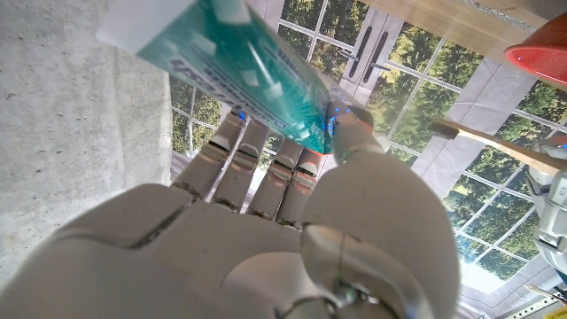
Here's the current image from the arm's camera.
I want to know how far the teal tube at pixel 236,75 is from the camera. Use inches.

Roughly 3 inches.

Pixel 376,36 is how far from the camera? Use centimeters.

Roughly 55 centimeters.

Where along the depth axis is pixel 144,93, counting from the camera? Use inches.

Roughly 28 inches.

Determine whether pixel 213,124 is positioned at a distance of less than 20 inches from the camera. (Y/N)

N.

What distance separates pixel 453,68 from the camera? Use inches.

Roughly 21 inches.

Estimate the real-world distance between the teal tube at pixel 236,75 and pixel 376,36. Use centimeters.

Roughly 62 centimeters.

